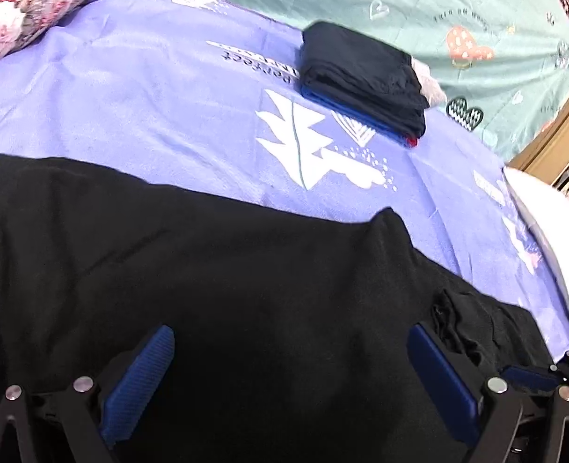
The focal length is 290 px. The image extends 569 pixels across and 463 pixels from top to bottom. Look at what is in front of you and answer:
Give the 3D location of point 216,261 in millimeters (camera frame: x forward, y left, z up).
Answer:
(154, 37, -16)

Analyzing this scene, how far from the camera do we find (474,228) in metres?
0.40

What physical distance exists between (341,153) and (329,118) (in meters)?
0.08

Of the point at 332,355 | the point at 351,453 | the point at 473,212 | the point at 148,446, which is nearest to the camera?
the point at 148,446

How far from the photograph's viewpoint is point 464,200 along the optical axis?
445 mm

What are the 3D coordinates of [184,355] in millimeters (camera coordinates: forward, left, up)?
(118, 46, -56)

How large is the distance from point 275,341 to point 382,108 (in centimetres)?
36.6

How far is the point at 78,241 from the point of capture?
119mm

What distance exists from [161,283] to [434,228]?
31.6 centimetres

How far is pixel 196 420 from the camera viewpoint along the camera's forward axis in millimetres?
102

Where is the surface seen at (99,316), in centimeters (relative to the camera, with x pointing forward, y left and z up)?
(10.9, 8.6, -3.8)

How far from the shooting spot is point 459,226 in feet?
1.21

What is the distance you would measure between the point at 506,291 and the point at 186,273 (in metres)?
0.43

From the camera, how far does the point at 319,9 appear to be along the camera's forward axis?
48.0cm

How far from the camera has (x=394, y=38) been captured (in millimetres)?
520

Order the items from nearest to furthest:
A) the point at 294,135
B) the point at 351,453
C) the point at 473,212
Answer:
the point at 351,453 < the point at 294,135 < the point at 473,212

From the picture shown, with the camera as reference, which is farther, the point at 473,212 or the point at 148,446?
the point at 473,212

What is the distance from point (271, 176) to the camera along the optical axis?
24.7 cm

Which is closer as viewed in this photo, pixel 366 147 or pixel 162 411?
pixel 162 411

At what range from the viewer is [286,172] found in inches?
10.29

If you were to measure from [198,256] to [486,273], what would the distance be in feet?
1.23
